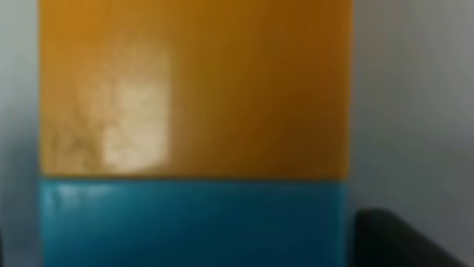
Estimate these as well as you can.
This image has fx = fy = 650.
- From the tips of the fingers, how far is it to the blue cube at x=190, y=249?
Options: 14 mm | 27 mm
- 27 mm
